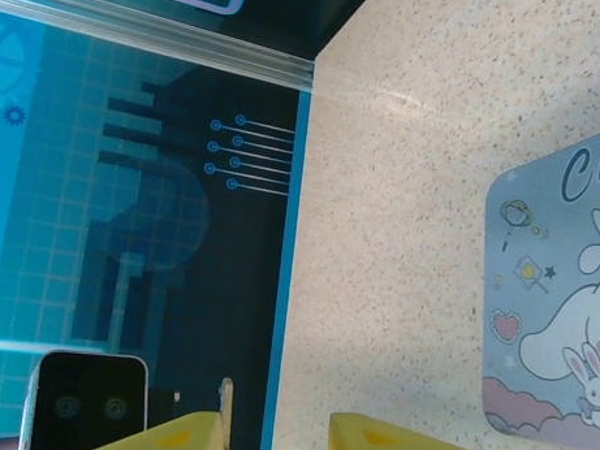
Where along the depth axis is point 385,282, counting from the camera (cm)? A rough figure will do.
50
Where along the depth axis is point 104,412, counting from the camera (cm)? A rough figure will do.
19
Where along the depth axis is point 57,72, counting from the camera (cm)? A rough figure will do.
75
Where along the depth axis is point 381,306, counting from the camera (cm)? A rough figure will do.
50
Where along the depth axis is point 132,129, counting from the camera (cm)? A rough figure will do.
78
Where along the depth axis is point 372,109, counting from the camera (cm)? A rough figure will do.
60
